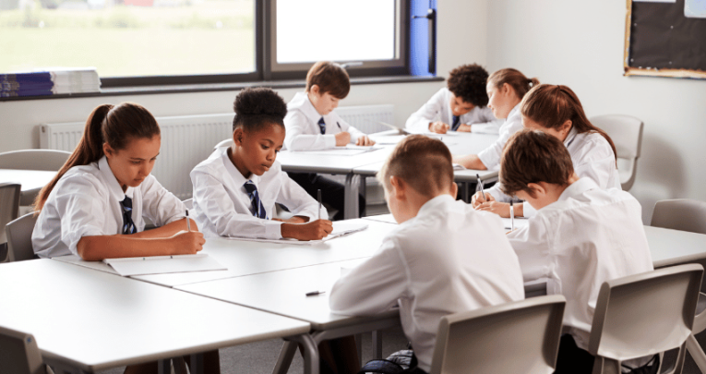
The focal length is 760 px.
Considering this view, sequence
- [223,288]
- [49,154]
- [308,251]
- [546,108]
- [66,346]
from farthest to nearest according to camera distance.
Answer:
[49,154] → [546,108] → [308,251] → [223,288] → [66,346]

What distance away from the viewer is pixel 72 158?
243cm

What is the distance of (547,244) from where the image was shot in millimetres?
2080

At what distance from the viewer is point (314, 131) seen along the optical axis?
4.72 metres

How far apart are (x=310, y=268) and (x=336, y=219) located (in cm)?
240

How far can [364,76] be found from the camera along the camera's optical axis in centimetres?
650

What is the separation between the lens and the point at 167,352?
5.04ft

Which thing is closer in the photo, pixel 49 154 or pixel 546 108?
pixel 546 108

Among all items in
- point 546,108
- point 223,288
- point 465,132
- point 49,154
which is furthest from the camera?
point 465,132

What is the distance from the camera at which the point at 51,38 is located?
201 inches

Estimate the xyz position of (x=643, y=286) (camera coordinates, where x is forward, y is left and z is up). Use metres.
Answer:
(1.91, -0.73, -0.25)

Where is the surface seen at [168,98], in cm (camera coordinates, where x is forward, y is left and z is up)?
(527, 128, 61)

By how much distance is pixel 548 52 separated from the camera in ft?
20.3

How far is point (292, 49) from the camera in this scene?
6109mm

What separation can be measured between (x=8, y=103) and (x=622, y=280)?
13.1ft

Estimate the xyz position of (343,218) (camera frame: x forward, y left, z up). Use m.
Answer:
(4.43, 0.05, -0.18)

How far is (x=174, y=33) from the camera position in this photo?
220 inches

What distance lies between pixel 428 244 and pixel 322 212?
133 cm

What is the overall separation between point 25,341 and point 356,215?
2.63 m

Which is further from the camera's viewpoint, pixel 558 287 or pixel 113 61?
pixel 113 61

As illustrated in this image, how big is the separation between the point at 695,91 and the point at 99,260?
14.1 feet

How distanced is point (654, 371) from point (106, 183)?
5.68ft

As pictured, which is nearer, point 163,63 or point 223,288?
point 223,288
